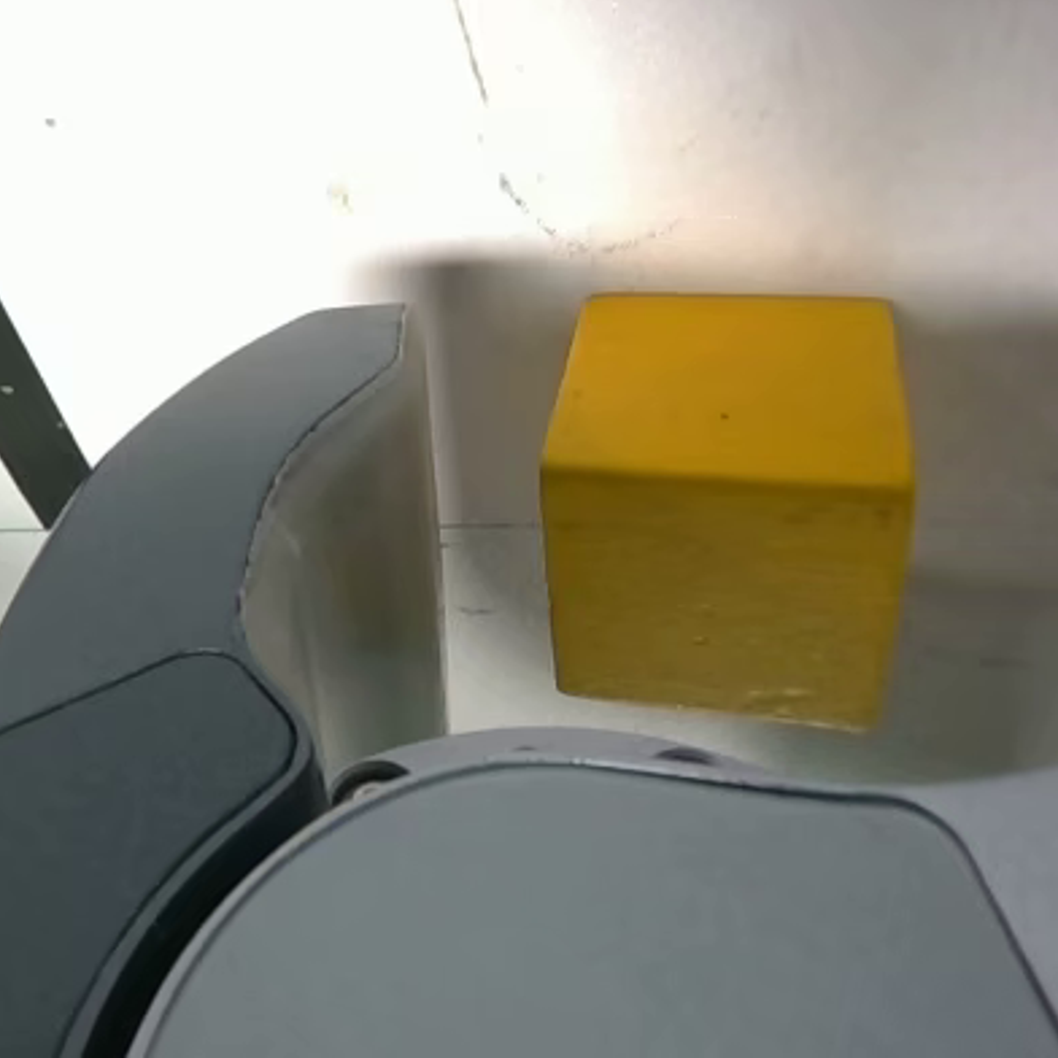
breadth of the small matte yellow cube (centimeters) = 4
